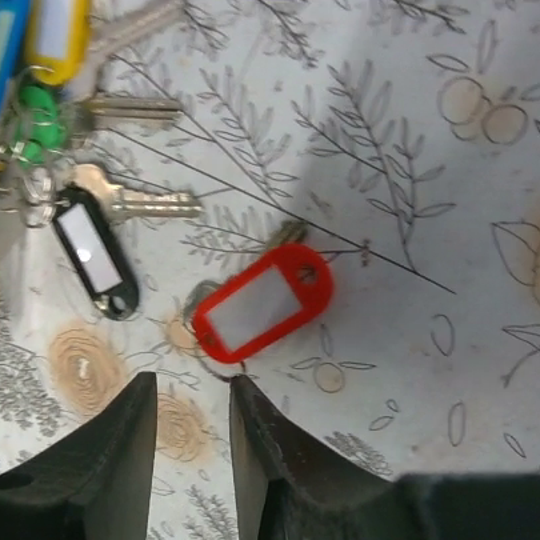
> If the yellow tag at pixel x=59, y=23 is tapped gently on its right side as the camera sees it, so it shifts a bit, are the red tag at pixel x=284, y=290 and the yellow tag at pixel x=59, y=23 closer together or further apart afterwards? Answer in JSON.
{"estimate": "further apart"}
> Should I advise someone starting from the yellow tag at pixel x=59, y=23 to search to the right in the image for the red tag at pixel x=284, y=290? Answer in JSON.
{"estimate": "yes"}
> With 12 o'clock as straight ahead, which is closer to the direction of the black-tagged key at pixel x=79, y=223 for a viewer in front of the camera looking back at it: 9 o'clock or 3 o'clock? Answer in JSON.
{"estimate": "3 o'clock"}
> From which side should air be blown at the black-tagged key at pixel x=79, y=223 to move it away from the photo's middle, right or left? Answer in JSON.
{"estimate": "right"}
